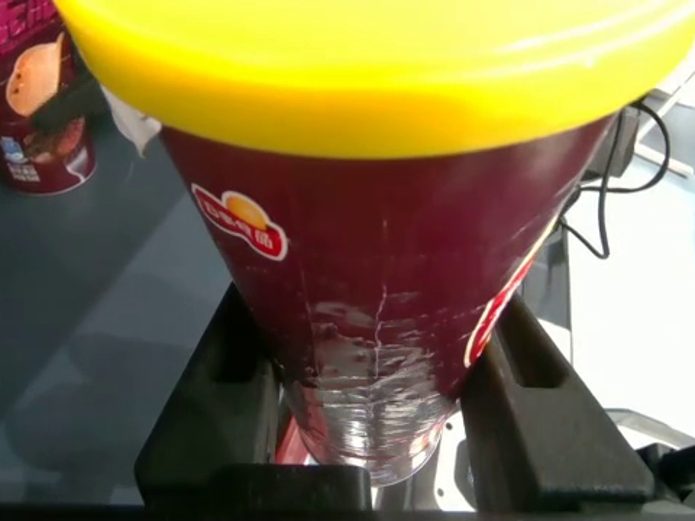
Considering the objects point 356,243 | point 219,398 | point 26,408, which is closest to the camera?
point 356,243

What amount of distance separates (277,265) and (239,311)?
0.120ft

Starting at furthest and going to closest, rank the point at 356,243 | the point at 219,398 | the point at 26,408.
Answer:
the point at 26,408 → the point at 219,398 → the point at 356,243

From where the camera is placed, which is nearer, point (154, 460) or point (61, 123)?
point (154, 460)

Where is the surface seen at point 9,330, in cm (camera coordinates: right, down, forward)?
(-19.3, 4.0, 25.4)

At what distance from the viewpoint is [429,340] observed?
6.8 centimetres

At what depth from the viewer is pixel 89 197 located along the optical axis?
1.081 ft

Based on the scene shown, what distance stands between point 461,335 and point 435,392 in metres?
0.020

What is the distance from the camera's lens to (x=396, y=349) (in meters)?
0.069

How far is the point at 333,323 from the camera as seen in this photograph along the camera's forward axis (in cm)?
6.3

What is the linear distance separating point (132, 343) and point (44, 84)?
0.540 ft

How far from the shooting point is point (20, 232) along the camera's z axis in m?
0.297

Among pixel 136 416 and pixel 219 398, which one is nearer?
pixel 219 398

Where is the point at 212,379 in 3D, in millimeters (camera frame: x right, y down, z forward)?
(-22, 20, 76)

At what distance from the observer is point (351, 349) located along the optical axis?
0.225ft

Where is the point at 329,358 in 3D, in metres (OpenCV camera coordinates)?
(-0.003, 0.015, 0.072)

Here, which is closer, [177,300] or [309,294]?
[309,294]

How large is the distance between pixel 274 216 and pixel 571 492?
0.051 metres

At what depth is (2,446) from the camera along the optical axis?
0.722 ft

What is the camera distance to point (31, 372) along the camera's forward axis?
0.244m

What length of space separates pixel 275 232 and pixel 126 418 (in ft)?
0.807

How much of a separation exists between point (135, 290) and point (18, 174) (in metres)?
0.115

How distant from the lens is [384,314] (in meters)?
0.061
